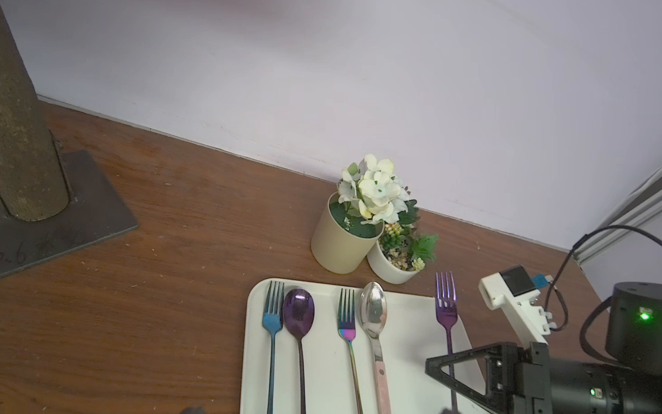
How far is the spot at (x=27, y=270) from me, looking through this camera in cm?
29.2 centimeters

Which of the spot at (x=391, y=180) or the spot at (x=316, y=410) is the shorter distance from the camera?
The spot at (x=316, y=410)

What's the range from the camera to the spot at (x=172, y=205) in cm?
41.7 centimeters

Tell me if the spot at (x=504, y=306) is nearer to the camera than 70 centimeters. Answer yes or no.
Yes

